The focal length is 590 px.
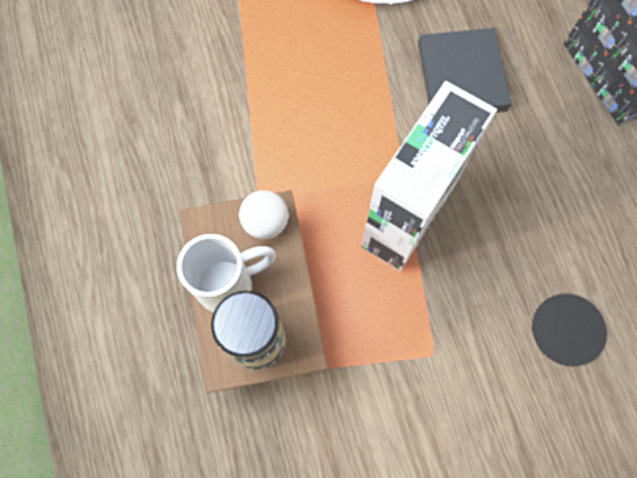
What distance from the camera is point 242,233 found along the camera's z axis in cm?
71.8

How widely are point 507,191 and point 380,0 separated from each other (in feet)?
1.15

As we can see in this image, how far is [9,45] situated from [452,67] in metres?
0.67

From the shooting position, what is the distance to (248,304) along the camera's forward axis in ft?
1.86

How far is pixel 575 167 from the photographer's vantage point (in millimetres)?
841

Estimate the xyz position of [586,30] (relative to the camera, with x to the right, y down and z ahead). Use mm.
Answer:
(378, -293, 844)

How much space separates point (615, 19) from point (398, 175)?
42.2 centimetres

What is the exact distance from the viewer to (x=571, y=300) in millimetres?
776

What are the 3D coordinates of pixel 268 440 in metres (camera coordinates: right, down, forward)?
(-0.063, 0.253, 0.725)

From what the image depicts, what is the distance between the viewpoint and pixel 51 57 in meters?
0.90

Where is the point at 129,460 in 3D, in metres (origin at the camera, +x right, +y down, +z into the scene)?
(-0.235, 0.276, 0.718)

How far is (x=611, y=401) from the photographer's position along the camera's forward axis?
0.74 metres

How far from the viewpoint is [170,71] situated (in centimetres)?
89.1

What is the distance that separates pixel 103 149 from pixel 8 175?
0.14 meters

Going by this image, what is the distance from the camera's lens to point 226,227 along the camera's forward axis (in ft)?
2.36

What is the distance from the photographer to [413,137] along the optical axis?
2.016 feet
